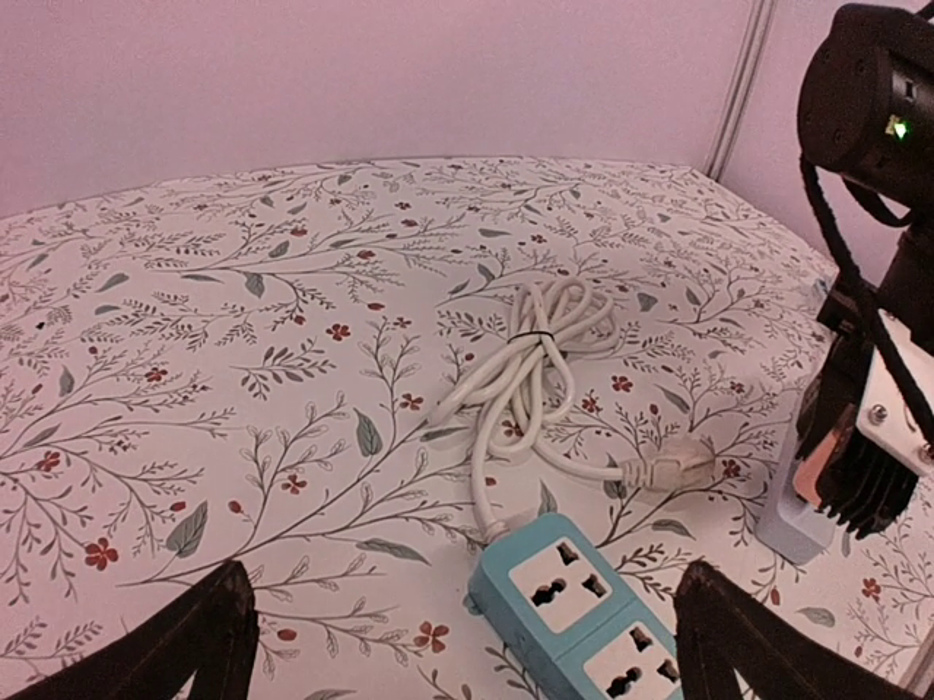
Q1. After a quarter turn to the right, which edge would the white floral-printed cloth table cover seen at (231, 349) be closer to, the top or bottom?
A1. top

Q2. Which side of the teal power strip do I put my fingers on to slide it farther from the gripper, left or right, in the camera view?
A2. left

